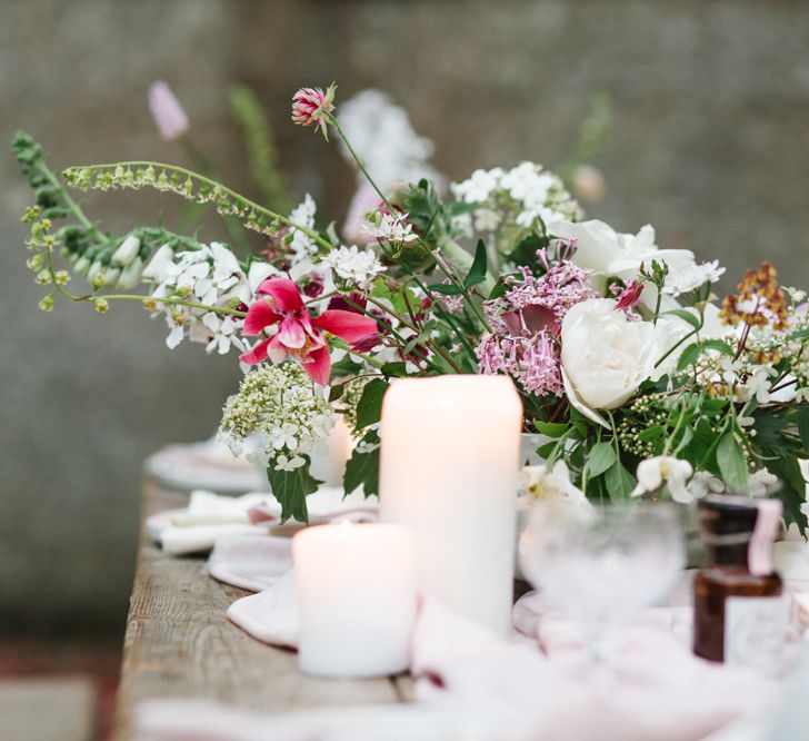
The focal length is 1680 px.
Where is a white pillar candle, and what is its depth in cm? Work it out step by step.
Pixel: (455, 486)
Edge pixels: (439, 377), (479, 622)
Span in pixels = √((479 − 439)² + (622 − 377)²) = 248 px
True span ≈ 14.0 cm
Depth = focal length × true span / span in pixels = 1680 × 14.0 / 248 = 94.8 cm
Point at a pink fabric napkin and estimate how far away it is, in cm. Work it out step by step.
Pixel: (582, 687)
Edge pixels: (416, 660), (766, 707)
Span in pixels = √((766 − 416)² + (707 − 660)²) = 353 px
True span ≈ 17.8 cm
Depth = focal length × true span / span in pixels = 1680 × 17.8 / 353 = 84.7 cm
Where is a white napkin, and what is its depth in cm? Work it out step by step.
Pixel: (247, 517)
Edge pixels: (147, 529), (376, 500)
Span in pixels = √((376 − 147)² + (529 − 500)²) = 231 px
True span ≈ 18.8 cm
Depth = focal length × true span / span in pixels = 1680 × 18.8 / 231 = 136.7 cm
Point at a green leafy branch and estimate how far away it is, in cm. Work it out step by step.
Pixel: (186, 190)
Edge pixels: (68, 168), (332, 246)
Span in pixels = √((332 − 68)² + (246 − 168)²) = 275 px
True span ≈ 17.5 cm
Depth = focal length × true span / span in pixels = 1680 × 17.5 / 275 = 106.9 cm
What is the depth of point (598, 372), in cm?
101.3
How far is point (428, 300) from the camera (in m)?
1.088
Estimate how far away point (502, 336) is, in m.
1.069
